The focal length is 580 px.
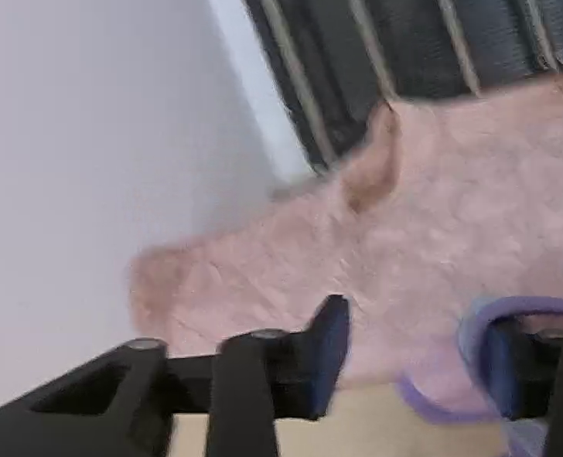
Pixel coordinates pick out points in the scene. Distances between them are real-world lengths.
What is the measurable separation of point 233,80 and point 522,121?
0.512 m

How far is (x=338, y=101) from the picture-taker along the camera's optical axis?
983 mm

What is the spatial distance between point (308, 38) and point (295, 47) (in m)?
0.035

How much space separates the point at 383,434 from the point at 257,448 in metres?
0.344

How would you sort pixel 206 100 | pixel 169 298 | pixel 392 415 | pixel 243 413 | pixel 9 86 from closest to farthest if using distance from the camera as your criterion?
pixel 243 413 < pixel 392 415 < pixel 9 86 < pixel 169 298 < pixel 206 100

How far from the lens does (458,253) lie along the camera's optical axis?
54.7cm

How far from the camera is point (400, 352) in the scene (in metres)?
0.449

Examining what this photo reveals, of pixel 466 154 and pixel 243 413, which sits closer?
pixel 243 413

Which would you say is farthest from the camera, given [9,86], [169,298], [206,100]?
[206,100]

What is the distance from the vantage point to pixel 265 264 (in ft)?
2.375

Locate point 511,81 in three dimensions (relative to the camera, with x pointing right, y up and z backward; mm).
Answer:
(373, 241, -874)

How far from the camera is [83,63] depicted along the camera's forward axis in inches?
25.54

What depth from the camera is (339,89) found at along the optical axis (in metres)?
0.972

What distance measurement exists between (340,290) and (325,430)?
6.74 inches

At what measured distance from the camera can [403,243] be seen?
0.615 meters

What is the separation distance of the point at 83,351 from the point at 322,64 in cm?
64.3

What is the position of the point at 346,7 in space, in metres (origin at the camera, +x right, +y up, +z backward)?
(0.099, 0.362, -0.900)

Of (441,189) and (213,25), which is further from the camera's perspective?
(213,25)

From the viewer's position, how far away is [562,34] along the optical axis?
0.829 m

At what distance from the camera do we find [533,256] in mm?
479

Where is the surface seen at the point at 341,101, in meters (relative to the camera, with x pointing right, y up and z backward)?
(0.101, 0.218, -0.981)

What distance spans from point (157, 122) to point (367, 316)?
41.8 cm
